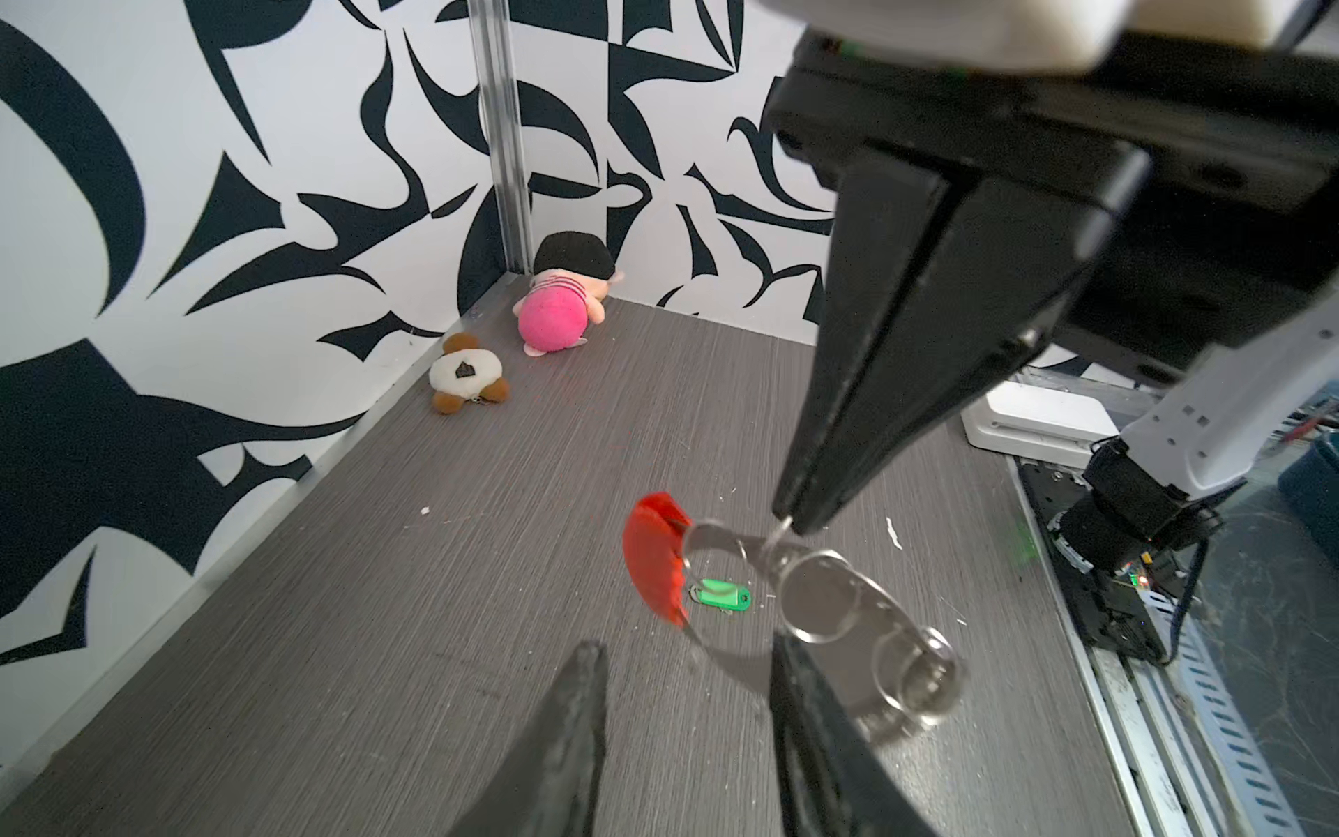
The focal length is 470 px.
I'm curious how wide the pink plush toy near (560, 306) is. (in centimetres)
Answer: ~10.1 centimetres.
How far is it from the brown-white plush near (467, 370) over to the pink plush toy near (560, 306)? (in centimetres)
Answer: ~13.2 centimetres.
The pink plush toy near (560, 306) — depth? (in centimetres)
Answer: ~58.4 centimetres.
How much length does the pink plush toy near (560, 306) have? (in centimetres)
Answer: ~17.4 centimetres.
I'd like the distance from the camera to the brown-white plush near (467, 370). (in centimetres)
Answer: ~52.8 centimetres.
